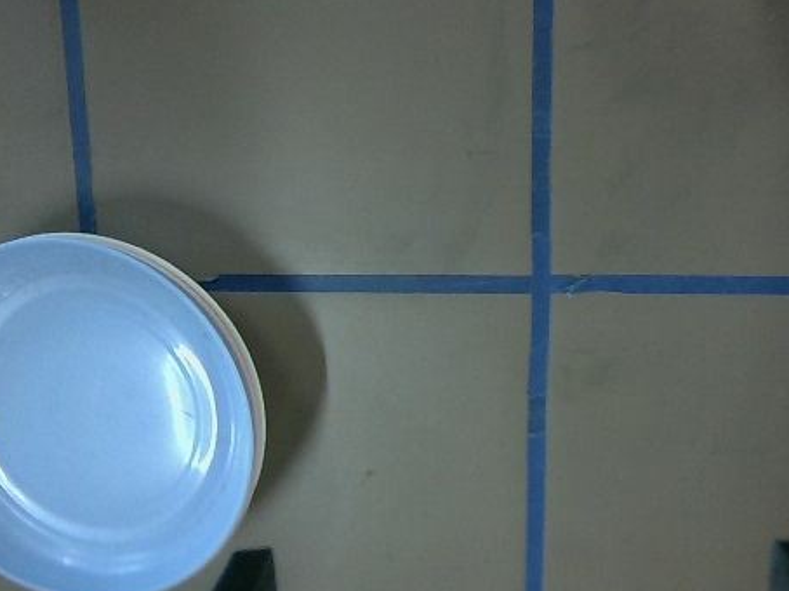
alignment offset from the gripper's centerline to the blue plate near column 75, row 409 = 23.0 cm left, 5.3 cm down.
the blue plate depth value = 45.8 cm.
